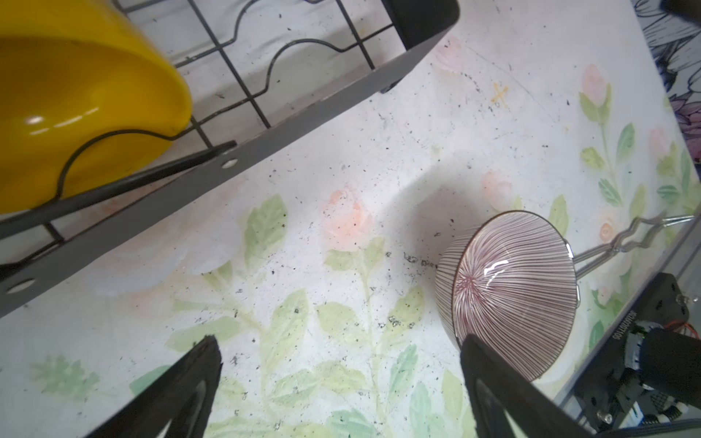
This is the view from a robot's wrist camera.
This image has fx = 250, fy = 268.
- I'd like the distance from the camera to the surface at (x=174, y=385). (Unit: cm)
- 6.5 cm.
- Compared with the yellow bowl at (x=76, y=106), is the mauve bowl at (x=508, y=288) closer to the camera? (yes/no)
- No.
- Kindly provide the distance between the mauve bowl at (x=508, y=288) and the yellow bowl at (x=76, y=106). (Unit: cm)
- 32.4 cm.
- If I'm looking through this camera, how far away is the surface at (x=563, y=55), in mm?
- 272 mm.
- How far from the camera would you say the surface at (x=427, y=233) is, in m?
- 0.221 m.
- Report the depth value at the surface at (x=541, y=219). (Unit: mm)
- 179 mm.
